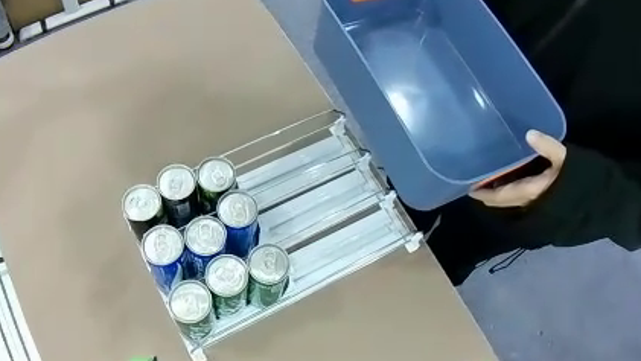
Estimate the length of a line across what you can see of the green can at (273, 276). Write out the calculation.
Physical size ~ 4.5 cm
Edges: (250, 276), (288, 276)
Apparent size = 288 - 250 = 38 px
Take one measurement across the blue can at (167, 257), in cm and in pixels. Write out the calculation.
Physical size ~ 4.6 cm
Edges: (148, 264), (184, 252)
Apparent size = sqrt((184 - 148)**2 + (264 - 252)**2) = 38 px
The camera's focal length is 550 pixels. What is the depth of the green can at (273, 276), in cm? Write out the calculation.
Depth = focal length * physical size / apparent size = 550 * 4.5 / 38 = 65.1 cm
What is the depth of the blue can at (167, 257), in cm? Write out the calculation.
Depth = focal length * physical size / apparent size = 550 * 4.6 / 38 = 66.6 cm
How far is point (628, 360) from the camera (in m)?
1.735
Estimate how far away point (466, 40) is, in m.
0.634
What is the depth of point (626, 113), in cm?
55.4
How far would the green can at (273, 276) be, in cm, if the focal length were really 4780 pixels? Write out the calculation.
Depth = focal length * physical size / apparent size = 4780 * 4.5 / 38 = 566.1 cm
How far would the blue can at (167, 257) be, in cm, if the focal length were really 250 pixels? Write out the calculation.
Depth = focal length * physical size / apparent size = 250 * 4.6 / 38 = 30.3 cm
